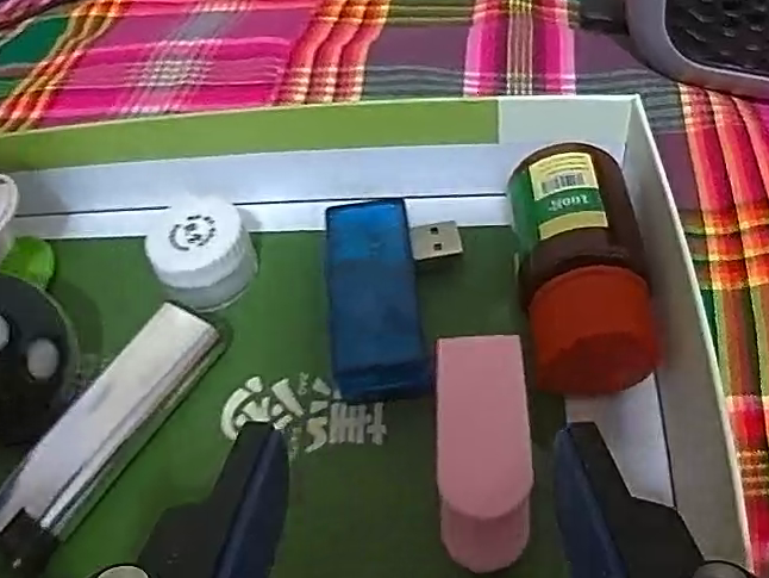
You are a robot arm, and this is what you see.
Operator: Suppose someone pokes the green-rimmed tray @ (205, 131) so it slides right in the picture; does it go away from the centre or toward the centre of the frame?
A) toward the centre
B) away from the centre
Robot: A
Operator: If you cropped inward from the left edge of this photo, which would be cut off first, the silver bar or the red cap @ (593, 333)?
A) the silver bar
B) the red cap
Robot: A
